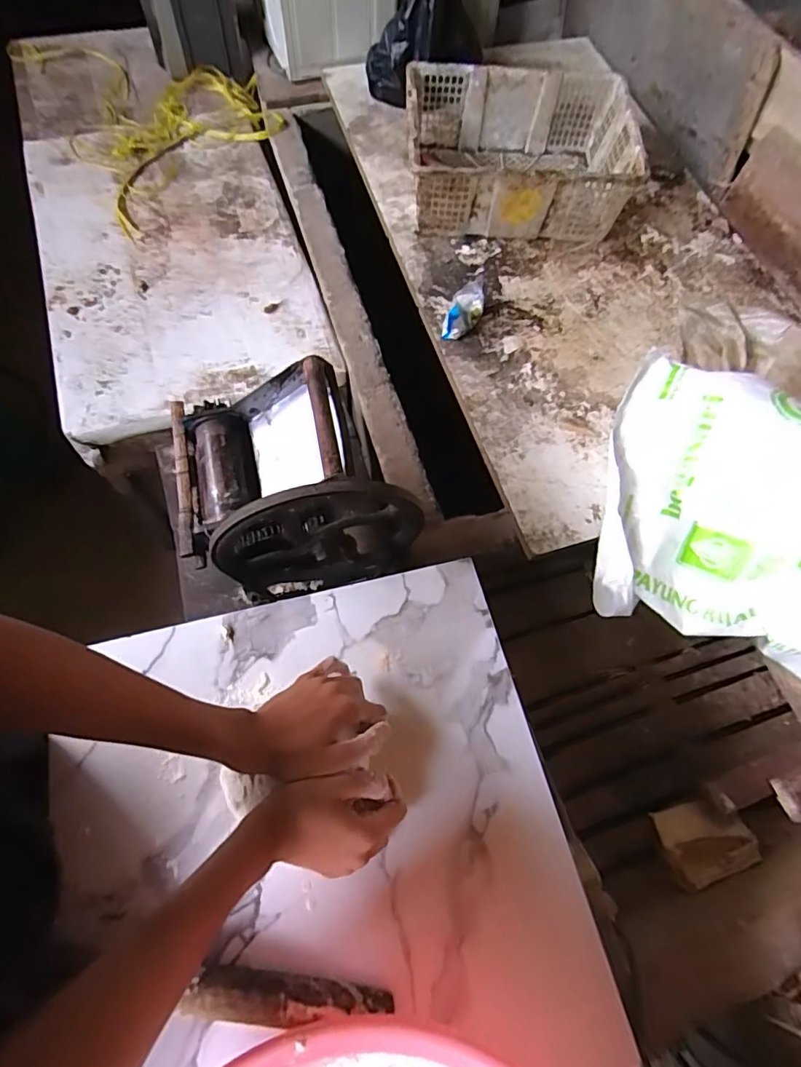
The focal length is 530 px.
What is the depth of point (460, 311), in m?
1.040
